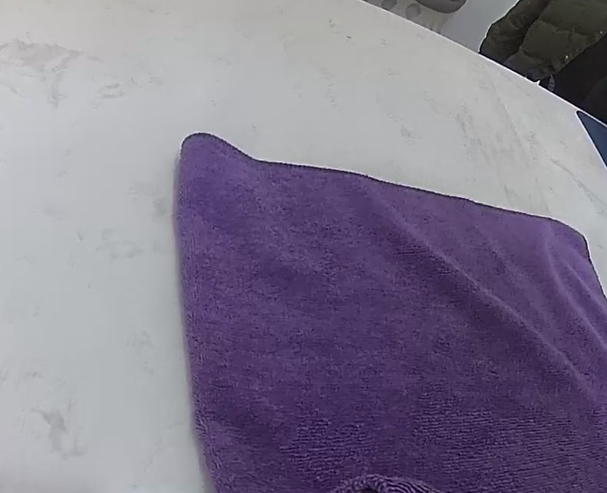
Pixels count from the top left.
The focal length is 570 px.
How far is the spot at pixel x=222, y=139 from where the picture was taken? Answer in millimetres. 314 mm
How far is the spot at pixel x=453, y=467 from where the picture was taken? Answer in millimetres. 246 mm
How far is the spot at pixel x=386, y=145 from where the picture was taken? Answer in millimetres. 410 mm
How far is the spot at pixel x=252, y=44 from where the picture was taken? Answer in millimetres. 430 mm
How far is the spot at pixel x=174, y=464 from where the picture was taken? Answer in millimetres. 203 mm
How far is the spot at pixel x=21, y=259 from where the picture was taken? Answer in millimetres. 236 mm
the depth at the spot at pixel x=579, y=36? Answer in millimetres. 1159 mm
